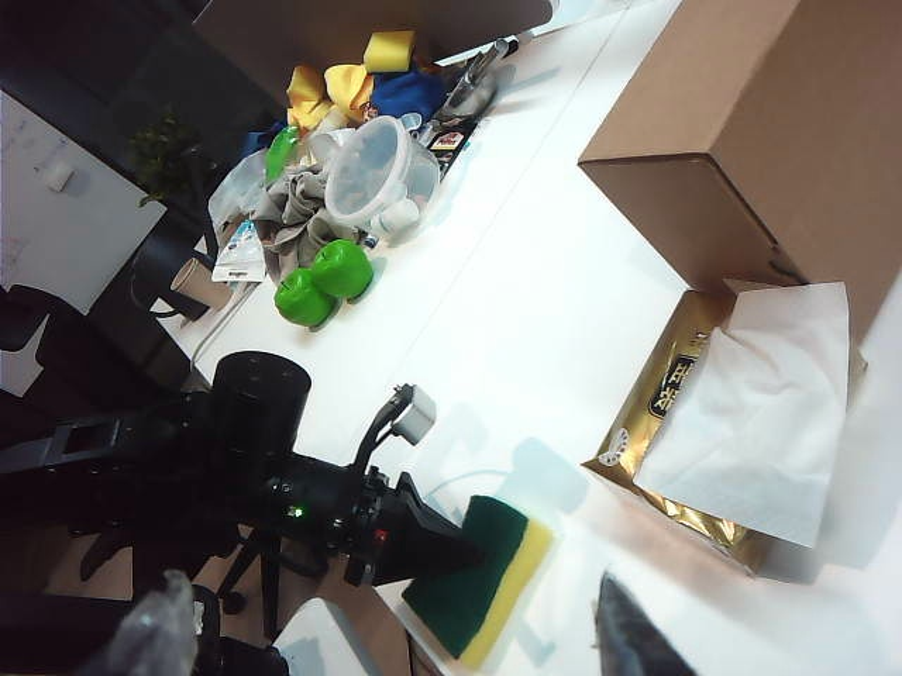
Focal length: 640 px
what's the forward distance to the box at [747, 140] from the fingertips along the gripper's pointing direction
A rough figure will do. Tell me briefly.
=> 23 cm along the approach axis.
Operator question: is the box at [747, 140] to the gripper's left in this view? Yes or no?
=> no
